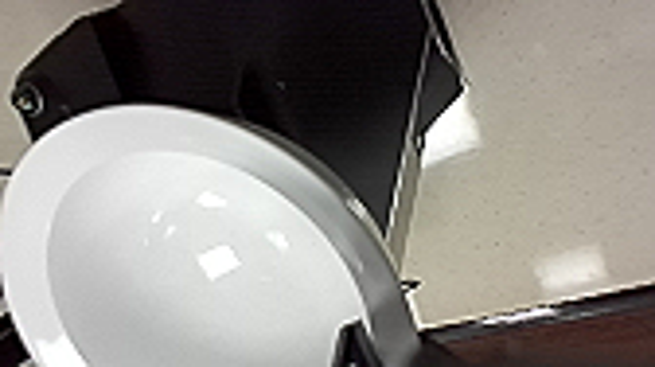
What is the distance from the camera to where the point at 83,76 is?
52.6 centimetres

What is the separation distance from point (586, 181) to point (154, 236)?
0.733m

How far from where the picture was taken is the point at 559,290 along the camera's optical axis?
0.711 metres

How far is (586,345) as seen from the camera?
0.727 meters

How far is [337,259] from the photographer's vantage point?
0.142 metres

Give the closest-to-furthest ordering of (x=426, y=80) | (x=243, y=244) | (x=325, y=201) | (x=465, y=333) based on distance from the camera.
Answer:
1. (x=325, y=201)
2. (x=243, y=244)
3. (x=426, y=80)
4. (x=465, y=333)

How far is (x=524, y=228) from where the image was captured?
2.282ft

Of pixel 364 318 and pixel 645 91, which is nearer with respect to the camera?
pixel 364 318

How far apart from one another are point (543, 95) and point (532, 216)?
0.230 metres

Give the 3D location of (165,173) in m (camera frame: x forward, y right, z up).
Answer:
(0.157, -0.072, 0.004)

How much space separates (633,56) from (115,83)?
809 mm

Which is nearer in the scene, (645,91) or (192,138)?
(192,138)

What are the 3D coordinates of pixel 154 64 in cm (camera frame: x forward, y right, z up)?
(52.8, -25.9, 17.9)

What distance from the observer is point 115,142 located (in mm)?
147

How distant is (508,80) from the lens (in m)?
0.627

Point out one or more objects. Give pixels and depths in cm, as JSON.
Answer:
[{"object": "white bowl", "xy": [185, 255], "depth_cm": 17.0}]

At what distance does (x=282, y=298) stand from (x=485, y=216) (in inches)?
25.27

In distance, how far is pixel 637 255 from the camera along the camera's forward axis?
653 mm
